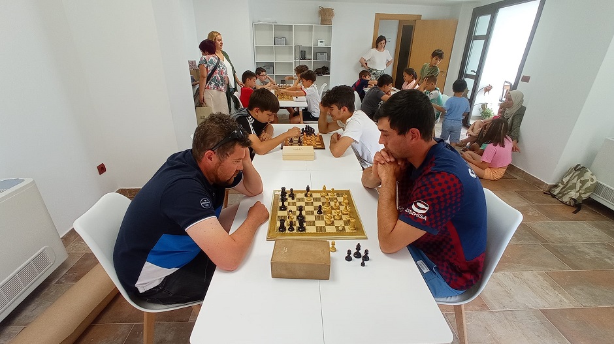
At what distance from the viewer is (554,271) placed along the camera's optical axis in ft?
7.17

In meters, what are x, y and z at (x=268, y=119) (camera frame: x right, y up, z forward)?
(-0.34, 0.46, 2.46)

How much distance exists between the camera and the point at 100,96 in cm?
260

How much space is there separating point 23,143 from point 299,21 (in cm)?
604

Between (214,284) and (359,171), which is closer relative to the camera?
(214,284)

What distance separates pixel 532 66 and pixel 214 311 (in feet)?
15.5

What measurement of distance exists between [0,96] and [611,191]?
523cm

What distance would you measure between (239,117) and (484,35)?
5546mm

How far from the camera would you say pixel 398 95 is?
1.26m

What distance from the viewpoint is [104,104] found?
2.64m

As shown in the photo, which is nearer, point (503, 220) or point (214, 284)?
point (214, 284)

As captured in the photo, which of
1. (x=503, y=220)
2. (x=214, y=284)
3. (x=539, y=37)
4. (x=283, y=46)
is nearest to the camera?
(x=214, y=284)

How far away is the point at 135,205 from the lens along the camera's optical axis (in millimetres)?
1166

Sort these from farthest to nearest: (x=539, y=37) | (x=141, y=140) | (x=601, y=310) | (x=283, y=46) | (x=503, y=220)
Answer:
(x=283, y=46), (x=539, y=37), (x=141, y=140), (x=601, y=310), (x=503, y=220)

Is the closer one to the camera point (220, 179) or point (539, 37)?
point (220, 179)

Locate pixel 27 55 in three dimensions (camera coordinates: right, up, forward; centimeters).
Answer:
(-196, 82, 196)

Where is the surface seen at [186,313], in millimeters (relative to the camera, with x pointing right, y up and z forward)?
(-765, -900, 1782)

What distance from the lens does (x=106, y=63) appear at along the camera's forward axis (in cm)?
252

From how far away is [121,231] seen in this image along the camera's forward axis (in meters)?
1.20

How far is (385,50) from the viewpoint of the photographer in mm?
6555

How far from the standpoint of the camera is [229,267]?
3.39 feet

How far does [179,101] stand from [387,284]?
9.16ft

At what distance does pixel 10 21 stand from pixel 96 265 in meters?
1.72
